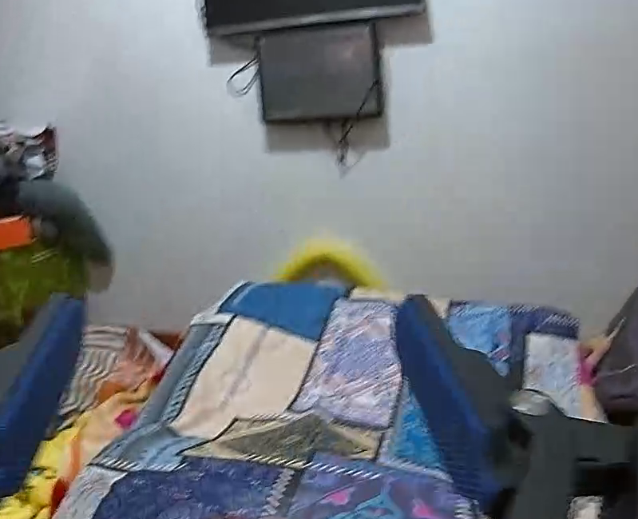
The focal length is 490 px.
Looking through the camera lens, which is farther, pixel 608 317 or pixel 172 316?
pixel 172 316

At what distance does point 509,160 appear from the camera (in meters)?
1.494

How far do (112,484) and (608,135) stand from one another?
1629 mm

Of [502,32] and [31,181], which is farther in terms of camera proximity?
[31,181]

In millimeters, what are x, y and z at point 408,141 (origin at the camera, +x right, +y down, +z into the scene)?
(293, -369, 1539)

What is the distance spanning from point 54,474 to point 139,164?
1368 millimetres

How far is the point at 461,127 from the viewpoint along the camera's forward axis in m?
1.493

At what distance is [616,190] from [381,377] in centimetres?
116.3

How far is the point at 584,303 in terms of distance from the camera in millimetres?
1581

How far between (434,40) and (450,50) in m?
0.061

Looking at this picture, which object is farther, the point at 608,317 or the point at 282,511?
the point at 608,317

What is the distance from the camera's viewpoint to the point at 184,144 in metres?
1.684

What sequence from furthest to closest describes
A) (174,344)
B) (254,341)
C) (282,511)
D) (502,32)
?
(502,32) → (174,344) → (254,341) → (282,511)

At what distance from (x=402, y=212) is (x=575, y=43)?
813mm

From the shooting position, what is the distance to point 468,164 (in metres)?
1.524

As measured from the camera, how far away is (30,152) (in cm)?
160.0

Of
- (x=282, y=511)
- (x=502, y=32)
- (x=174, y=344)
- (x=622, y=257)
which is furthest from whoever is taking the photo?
(x=622, y=257)

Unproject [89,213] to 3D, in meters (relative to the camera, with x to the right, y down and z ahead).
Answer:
(-0.859, -0.156, 1.714)

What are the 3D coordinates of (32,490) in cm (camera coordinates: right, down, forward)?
(-37.9, 34.7, 55.8)

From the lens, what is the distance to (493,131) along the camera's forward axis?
1.477m

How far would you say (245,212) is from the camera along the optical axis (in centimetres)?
171.8

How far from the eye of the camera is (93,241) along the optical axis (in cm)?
176.0

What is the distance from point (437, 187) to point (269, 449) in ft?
3.811
